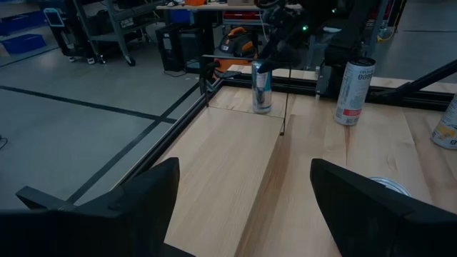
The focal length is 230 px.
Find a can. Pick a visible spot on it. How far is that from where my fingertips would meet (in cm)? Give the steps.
Where the fingertips would meet: pixel (251, 171), depth ≈ 11.0 cm
Can: pixel (359, 71), depth ≈ 49.0 cm
Forward = object depth − fingertip depth = 49.0 − 11.0 = 38.0 cm
Right of the fingertips ≈ 26.7 cm
Down from the fingertips ≈ -14.7 cm
Total distance = √(forward² + right² + down²) = √(38.0² + 26.7² + (-14.7)²) = 48.7 cm
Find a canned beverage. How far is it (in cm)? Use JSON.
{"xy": [445, 132], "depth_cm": 47.7}
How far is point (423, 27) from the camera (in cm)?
421.8
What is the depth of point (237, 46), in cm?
237.2
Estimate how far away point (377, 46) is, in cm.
358.9
